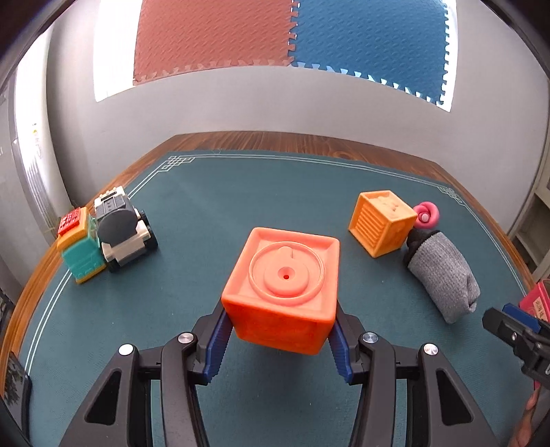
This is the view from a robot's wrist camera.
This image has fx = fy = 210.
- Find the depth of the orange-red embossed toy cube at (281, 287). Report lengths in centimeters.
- Around 9.3 centimeters.
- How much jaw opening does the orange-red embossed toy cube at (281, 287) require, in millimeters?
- Looks like 51 millimeters.
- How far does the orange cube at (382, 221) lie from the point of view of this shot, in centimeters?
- Its depth is about 20.3 centimeters.
